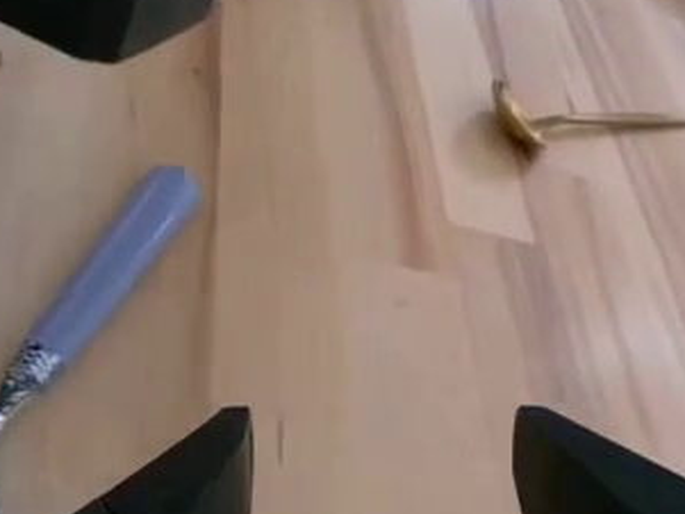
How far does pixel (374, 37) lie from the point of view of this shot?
Estimated at 0.348 metres.
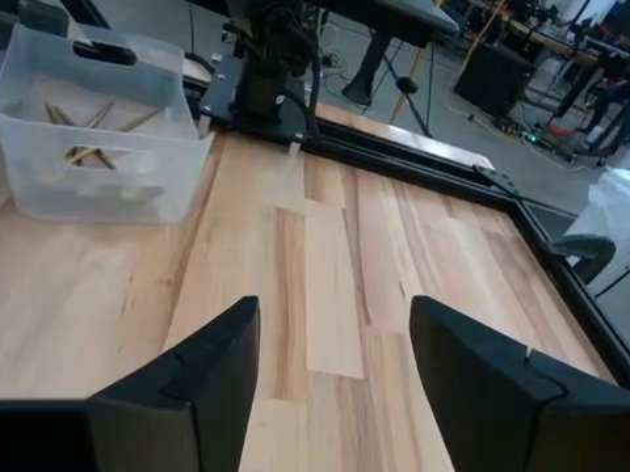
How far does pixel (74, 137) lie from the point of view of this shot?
Estimated at 0.268 metres.
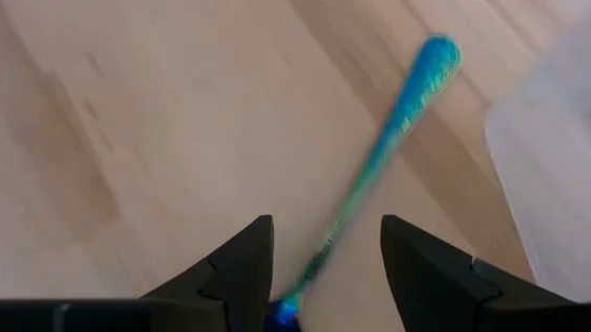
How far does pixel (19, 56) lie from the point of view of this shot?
Estimated at 0.153 metres.
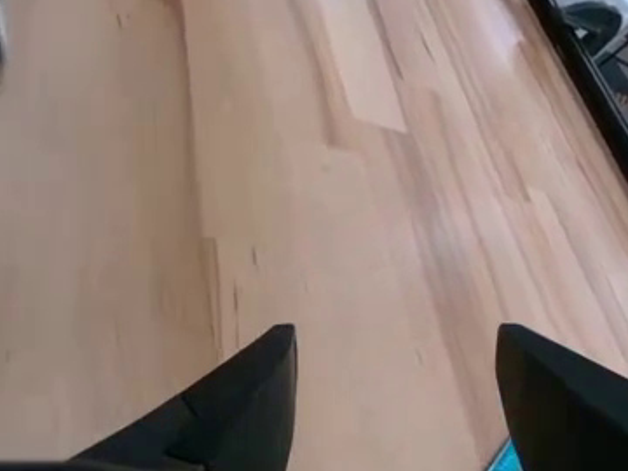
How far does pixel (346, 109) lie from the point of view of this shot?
Estimated at 0.316 metres.
